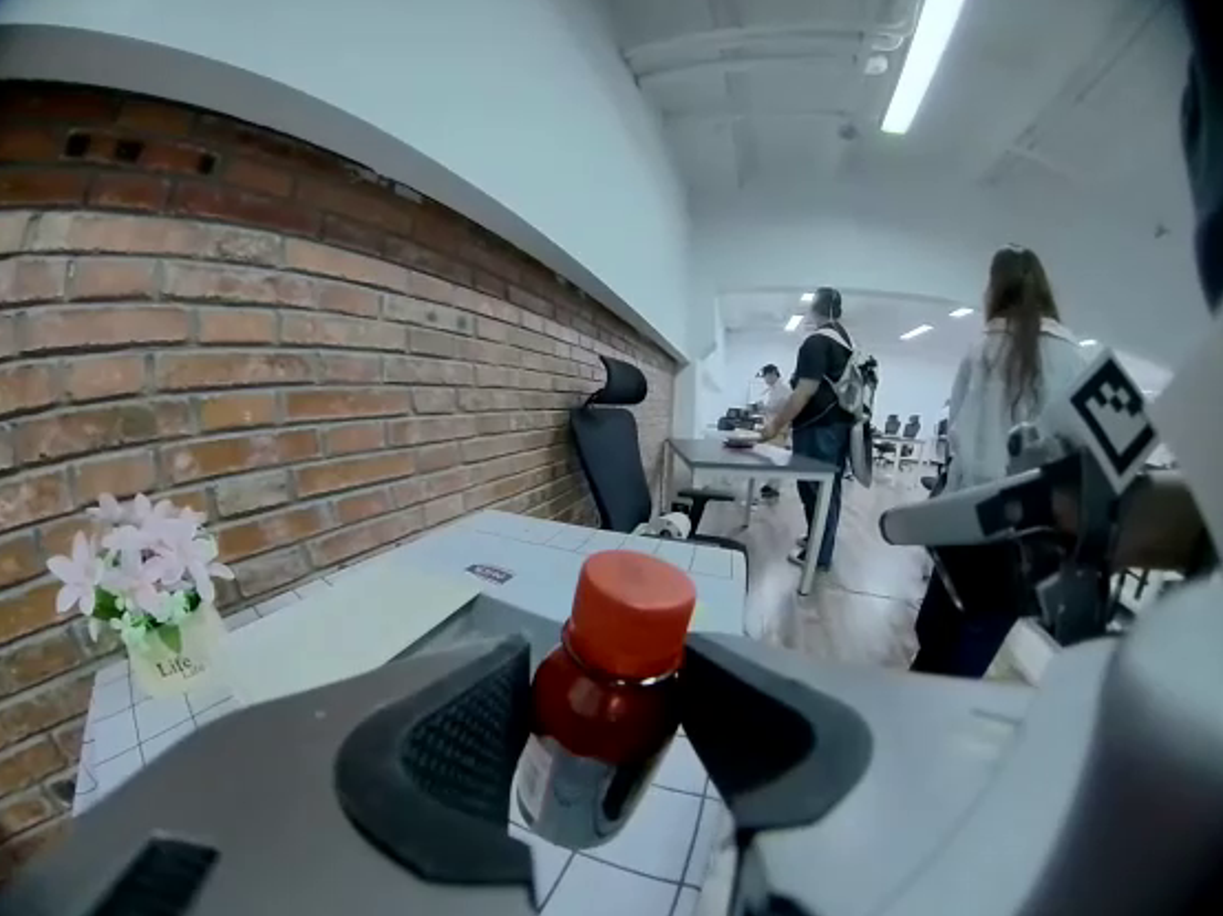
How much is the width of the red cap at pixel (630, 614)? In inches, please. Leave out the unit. 1.3
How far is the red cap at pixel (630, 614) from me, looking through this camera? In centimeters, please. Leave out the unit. 8.1
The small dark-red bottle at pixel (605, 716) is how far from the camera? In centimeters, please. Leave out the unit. 8.6
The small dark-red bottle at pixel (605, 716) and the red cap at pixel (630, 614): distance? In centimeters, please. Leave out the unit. 3.6
